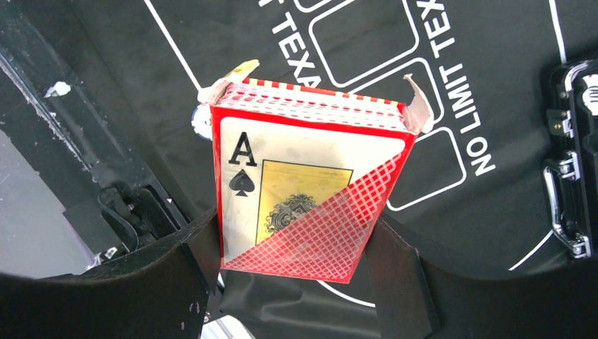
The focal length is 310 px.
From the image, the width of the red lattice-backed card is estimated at 62 millimetres.
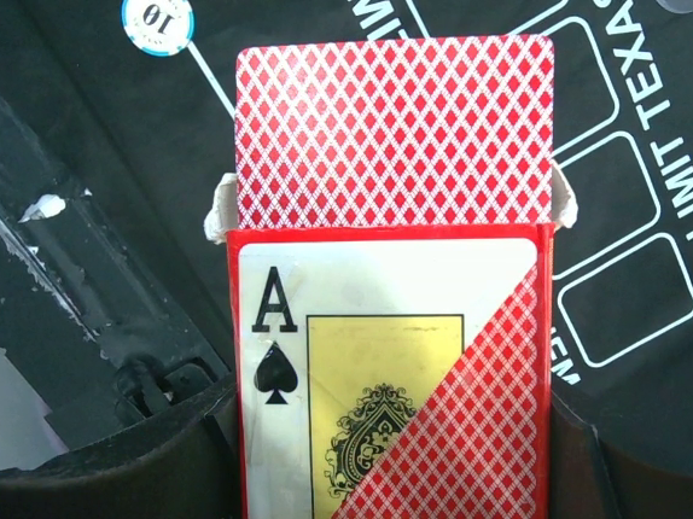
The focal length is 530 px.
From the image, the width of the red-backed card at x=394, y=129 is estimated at 36 millimetres.
